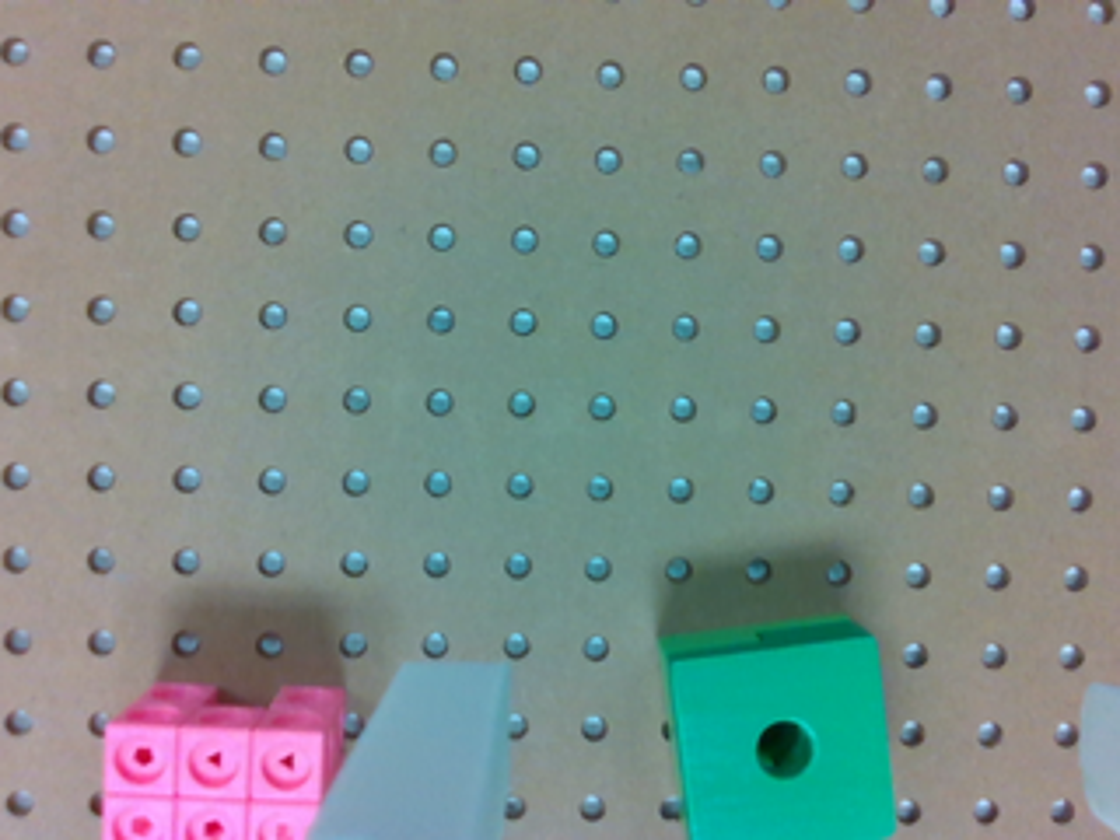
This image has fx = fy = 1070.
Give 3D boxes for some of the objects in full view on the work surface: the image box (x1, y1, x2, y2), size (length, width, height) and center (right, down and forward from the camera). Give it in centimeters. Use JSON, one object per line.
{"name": "pink cube block", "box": [102, 682, 217, 798], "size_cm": [2.3, 2.2, 3.8], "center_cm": [-11.4, 9.1, 31.6]}
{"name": "pink cube block", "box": [270, 686, 346, 756], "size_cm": [2.4, 1.1, 2.0], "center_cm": [-7.3, 8.6, 32.6]}

